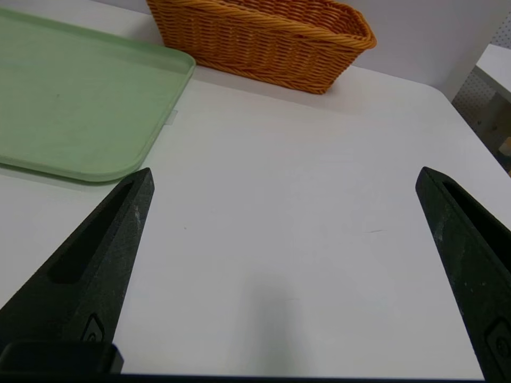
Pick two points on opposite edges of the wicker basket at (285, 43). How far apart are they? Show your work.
Actual span ≈ 25.1 cm
Edges: (169, 46), (372, 46)
Span in the image = 372 - 169 = 203 px
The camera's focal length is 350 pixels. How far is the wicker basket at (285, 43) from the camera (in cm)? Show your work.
Distance from the camera = focal length × actual span / span in the image = 350 × 25.1 / 203 = 43.3 cm
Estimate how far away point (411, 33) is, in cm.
55.5
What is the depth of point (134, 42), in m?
0.439
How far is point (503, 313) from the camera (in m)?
0.075
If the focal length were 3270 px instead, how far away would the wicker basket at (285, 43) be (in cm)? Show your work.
Distance from the camera = focal length × actual span / span in the image = 3270 × 25.1 / 203 = 404.3 cm
